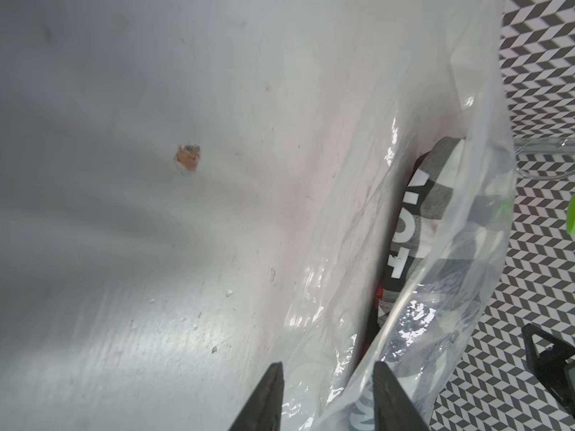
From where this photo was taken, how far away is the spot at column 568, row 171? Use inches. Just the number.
23.9
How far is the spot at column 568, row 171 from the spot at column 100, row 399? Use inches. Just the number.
39.3
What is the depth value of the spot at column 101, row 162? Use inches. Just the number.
3.4
